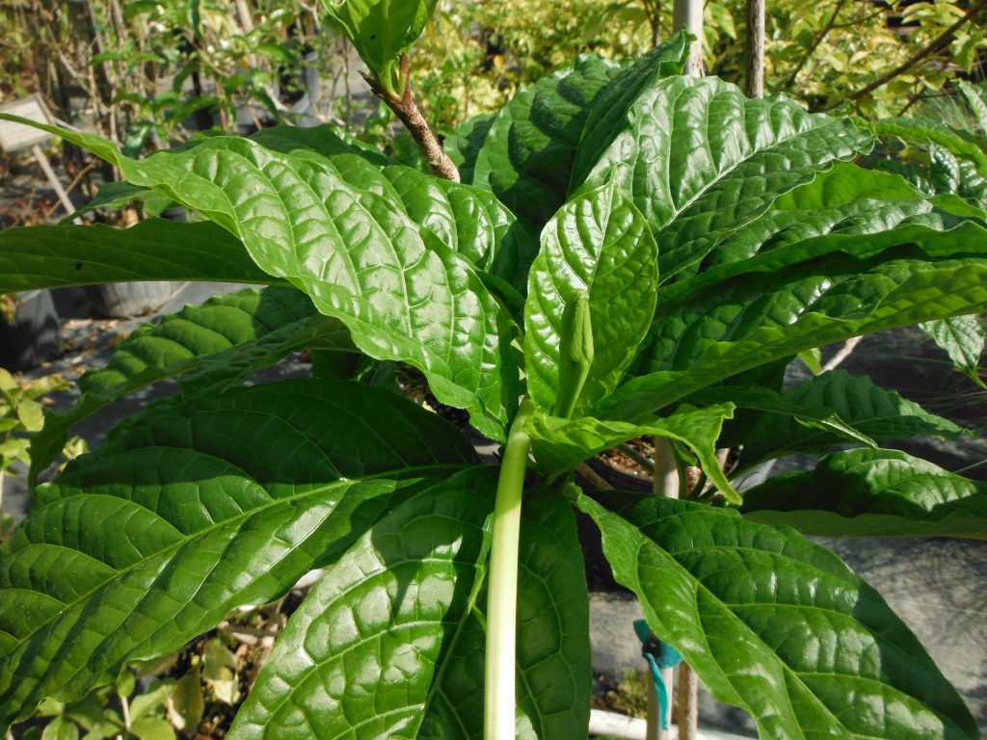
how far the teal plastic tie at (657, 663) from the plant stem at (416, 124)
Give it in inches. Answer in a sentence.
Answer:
It comes to 18.1 inches.
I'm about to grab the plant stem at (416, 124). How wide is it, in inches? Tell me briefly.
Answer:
About 0.5 inches, judging by the image.
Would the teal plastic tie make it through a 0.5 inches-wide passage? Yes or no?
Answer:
no
